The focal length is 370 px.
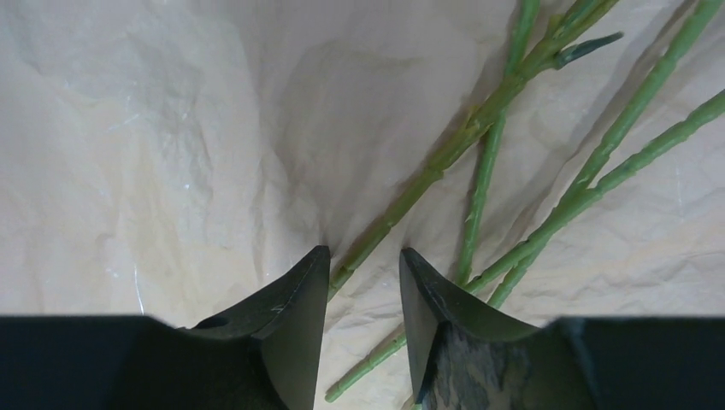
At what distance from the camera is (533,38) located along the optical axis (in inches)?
4.11

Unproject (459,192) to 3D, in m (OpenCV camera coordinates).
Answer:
(0.033, -0.006, 0.131)

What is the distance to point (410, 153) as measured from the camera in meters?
0.13

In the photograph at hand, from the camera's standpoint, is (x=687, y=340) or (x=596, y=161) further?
(x=596, y=161)

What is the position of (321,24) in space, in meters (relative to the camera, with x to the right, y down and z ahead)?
(-0.013, -0.056, 0.112)

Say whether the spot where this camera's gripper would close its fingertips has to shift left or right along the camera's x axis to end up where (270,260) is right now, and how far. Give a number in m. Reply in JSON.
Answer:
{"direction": "left", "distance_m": 0.039}

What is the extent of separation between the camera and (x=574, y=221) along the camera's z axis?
0.13 meters

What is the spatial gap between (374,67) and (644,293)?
13.0 cm

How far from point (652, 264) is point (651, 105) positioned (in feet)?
0.20

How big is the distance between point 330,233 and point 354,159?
0.106ft

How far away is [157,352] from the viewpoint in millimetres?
36

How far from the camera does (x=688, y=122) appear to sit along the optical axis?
0.358ft

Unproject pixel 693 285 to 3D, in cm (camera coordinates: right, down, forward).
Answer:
(12.0, 2.8, 13.3)

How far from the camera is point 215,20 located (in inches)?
4.62

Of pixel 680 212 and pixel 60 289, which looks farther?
pixel 60 289

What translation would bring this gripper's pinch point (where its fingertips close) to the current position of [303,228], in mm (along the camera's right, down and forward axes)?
(-23, -11, -5)

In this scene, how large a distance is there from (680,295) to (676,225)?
0.03m

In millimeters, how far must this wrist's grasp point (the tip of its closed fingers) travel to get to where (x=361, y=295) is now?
21

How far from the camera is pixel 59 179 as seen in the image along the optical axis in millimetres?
155

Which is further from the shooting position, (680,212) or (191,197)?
(191,197)

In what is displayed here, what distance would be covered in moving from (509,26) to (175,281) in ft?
0.55

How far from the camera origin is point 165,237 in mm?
161

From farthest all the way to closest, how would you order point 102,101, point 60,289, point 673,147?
point 60,289 > point 102,101 > point 673,147

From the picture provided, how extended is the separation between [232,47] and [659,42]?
12.6 centimetres

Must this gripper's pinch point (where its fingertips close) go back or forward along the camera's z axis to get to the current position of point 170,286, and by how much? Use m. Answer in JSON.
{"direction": "forward", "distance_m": 0.021}

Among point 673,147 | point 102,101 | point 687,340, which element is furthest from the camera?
point 102,101

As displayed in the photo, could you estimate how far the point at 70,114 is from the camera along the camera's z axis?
0.14 metres
